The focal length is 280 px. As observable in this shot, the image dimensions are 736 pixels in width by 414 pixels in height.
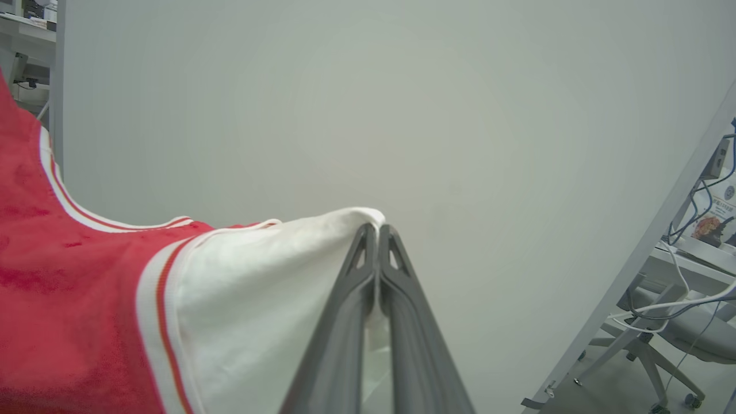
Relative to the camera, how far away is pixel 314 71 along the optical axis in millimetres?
475

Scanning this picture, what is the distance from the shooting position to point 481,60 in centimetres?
42.4

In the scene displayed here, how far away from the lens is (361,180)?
50.9cm

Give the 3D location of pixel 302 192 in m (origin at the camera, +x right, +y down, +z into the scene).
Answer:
(-0.122, -0.026, 0.537)

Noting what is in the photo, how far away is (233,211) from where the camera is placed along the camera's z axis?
579mm

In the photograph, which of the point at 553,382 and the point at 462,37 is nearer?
the point at 462,37

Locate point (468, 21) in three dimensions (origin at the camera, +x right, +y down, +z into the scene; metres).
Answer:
(0.152, -0.275, 0.414)

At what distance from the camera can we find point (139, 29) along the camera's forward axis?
51.4 centimetres

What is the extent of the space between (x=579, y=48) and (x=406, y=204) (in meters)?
0.34

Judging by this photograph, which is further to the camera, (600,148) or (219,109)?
(219,109)

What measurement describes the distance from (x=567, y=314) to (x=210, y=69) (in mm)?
789

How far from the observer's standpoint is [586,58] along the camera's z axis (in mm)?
398

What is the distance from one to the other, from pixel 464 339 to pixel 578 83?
486 millimetres

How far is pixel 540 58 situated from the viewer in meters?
0.41

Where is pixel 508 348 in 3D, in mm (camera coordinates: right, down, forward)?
(276, 277, 543)

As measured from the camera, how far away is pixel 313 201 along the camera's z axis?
538mm

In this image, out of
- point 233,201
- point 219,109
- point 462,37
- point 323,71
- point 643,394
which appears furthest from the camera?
point 643,394

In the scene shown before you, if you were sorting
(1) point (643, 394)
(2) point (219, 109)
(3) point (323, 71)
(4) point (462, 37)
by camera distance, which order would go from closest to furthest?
1. (4) point (462, 37)
2. (3) point (323, 71)
3. (2) point (219, 109)
4. (1) point (643, 394)

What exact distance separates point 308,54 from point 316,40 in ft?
0.09

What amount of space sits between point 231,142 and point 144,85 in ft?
0.70

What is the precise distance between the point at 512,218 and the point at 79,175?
0.94 m

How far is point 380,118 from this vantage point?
0.47 m

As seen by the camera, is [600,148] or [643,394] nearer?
[600,148]
